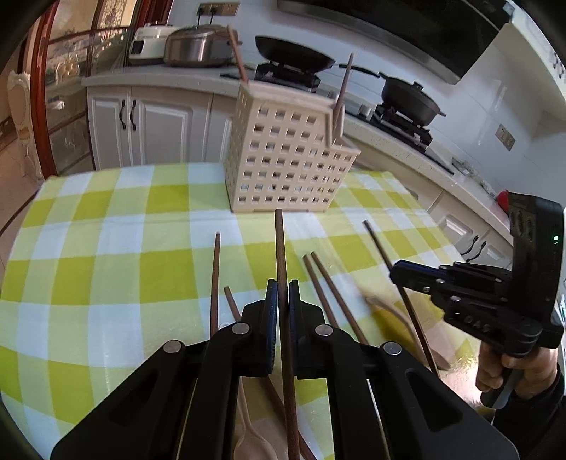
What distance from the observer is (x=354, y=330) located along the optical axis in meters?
0.197

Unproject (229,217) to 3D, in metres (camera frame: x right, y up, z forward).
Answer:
(-0.068, 0.020, 0.259)

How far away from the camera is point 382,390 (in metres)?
0.055

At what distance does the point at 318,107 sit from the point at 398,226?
0.274 m

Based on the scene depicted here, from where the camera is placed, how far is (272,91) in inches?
8.93

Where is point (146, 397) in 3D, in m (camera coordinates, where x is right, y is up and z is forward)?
(-0.046, -0.054, 0.045)

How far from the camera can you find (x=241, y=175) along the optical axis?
224 mm

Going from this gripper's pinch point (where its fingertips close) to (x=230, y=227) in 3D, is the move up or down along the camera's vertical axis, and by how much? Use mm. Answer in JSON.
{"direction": "up", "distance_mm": 42}

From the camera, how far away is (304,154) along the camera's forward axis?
228 millimetres

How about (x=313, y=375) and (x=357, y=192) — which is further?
(x=357, y=192)

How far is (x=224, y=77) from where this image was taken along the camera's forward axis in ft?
1.678

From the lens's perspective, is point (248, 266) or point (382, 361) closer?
point (382, 361)

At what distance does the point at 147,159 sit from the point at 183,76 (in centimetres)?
40.0

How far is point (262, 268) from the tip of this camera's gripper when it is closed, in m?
0.094

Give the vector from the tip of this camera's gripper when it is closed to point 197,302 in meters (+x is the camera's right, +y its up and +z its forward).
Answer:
(-0.077, -0.026, 0.045)

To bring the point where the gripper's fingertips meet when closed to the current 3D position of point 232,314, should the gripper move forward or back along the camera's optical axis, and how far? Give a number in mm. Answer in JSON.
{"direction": "forward", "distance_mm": 48}

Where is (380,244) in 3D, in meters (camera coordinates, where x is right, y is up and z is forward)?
(0.145, -0.016, 0.308)

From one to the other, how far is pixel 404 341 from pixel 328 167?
227 millimetres

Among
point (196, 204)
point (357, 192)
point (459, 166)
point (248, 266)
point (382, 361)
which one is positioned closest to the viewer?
point (382, 361)

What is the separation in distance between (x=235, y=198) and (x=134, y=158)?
809mm

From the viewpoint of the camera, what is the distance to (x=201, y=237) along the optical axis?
22.5 centimetres

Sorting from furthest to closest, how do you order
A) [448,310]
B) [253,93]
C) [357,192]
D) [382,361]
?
[357,192] → [253,93] → [448,310] → [382,361]

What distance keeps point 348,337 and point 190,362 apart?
0.198 ft

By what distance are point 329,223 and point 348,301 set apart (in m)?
0.122

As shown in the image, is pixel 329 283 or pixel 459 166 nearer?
pixel 329 283

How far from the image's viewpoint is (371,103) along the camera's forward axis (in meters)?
0.882

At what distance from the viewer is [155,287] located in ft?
0.558
